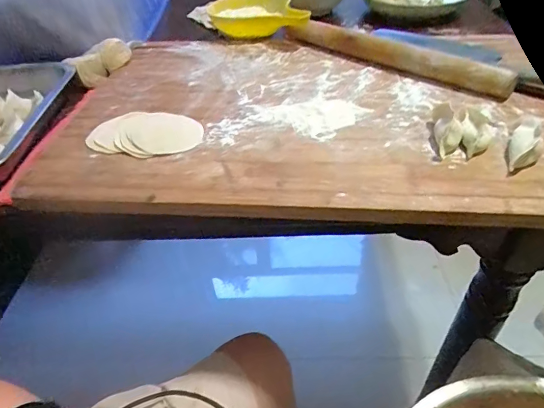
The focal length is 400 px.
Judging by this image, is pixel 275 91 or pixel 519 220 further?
pixel 275 91

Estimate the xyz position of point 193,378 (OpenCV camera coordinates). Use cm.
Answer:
(-9.8, 21.6, 49.8)

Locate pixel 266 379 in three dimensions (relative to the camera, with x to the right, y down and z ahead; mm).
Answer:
(-9, 259, 593)

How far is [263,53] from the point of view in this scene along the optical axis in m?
0.61

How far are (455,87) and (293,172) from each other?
0.846ft

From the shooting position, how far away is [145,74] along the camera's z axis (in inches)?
23.04

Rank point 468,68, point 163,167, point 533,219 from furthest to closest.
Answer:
1. point 468,68
2. point 163,167
3. point 533,219

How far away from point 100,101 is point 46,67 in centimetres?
15.5

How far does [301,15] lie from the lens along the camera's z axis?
573mm

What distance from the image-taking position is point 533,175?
36.7 centimetres

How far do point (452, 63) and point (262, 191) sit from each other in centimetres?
29.5

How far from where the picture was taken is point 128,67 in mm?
608

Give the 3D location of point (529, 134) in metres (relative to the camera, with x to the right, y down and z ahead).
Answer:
(0.240, -0.065, 0.373)

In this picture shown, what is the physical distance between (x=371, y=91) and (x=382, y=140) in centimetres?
10.3

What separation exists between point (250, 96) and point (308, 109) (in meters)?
0.09

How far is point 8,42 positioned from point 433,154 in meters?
0.82

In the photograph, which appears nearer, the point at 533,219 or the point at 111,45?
the point at 533,219

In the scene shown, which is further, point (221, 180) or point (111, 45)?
point (111, 45)

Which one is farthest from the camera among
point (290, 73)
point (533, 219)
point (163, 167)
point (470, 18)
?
point (470, 18)

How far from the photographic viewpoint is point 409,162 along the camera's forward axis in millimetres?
396

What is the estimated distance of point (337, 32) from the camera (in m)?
0.57

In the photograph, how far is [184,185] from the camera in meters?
0.39

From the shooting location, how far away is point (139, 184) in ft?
1.30
